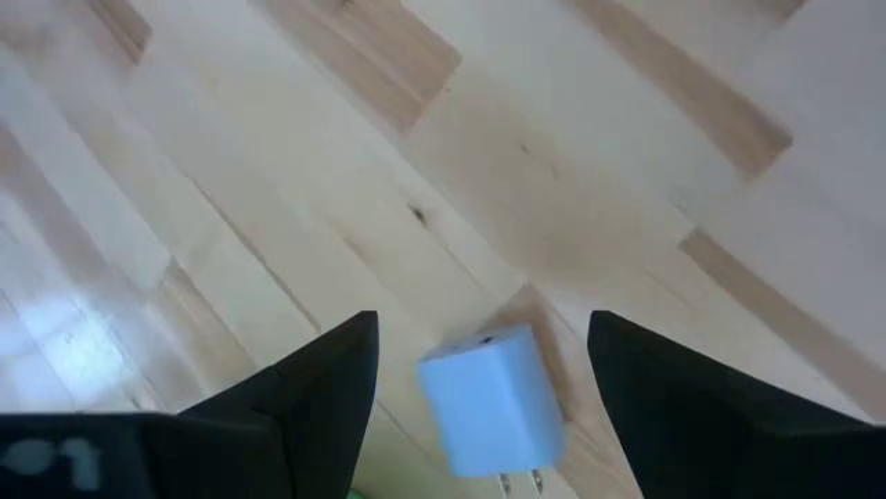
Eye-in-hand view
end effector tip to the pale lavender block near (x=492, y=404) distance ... 0.05 meters
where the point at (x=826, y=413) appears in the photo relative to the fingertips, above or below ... below
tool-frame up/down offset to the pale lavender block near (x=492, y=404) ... down: 0.04 meters
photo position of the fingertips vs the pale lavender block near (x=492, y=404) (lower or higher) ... higher
